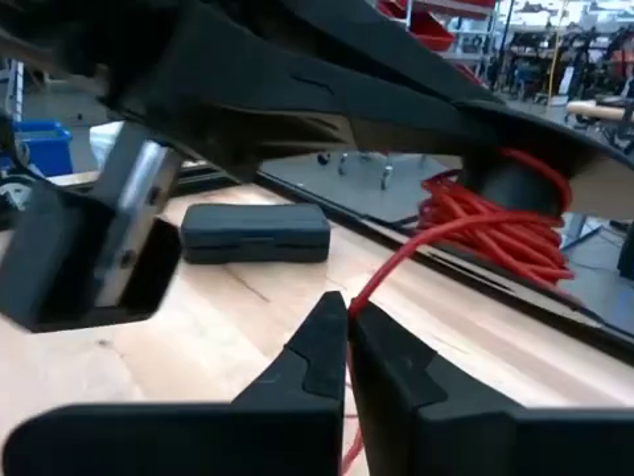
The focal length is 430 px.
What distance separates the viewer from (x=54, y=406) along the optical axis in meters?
0.270

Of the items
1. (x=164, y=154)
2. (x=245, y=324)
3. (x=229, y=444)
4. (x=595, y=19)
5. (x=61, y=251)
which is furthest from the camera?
(x=595, y=19)

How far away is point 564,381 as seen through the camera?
0.326 m

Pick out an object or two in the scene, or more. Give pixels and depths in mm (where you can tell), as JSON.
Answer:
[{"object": "black case", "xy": [255, 232], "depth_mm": 446}, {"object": "black reel", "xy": [576, 179], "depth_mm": 107}, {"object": "red cord", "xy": [503, 217]}]

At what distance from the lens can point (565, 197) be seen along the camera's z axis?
109 millimetres

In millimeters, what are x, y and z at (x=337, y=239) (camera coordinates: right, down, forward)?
(25, 2, 527)

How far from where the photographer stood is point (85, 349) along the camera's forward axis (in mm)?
319

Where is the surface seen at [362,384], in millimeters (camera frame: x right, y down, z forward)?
(9, 30, 87)

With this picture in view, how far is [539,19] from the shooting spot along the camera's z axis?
4429 millimetres

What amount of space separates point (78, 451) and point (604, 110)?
2.373 m

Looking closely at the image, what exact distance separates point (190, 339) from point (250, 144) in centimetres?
25.0

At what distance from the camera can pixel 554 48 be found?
444.4 cm

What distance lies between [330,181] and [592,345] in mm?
2868

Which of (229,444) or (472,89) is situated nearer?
(229,444)

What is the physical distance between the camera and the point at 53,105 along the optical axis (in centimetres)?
389.9

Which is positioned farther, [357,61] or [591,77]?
[591,77]

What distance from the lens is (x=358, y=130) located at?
110 millimetres

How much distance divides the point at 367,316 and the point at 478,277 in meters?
0.379
